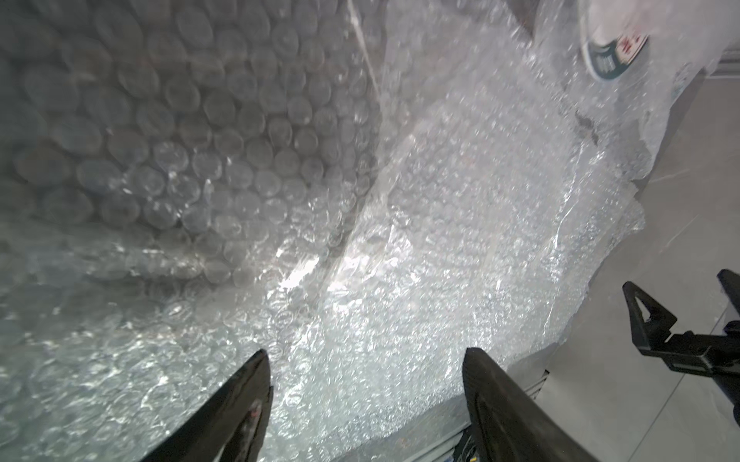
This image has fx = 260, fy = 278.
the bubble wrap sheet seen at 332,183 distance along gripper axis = 4.9 cm.
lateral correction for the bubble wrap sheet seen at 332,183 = Left.
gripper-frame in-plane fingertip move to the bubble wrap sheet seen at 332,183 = Left: 1.6 cm, up: 5.1 cm.
